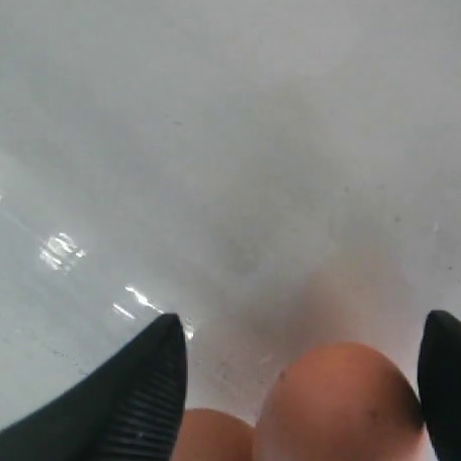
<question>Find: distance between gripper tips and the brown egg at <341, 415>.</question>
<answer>2.3 cm, roughly.</answer>
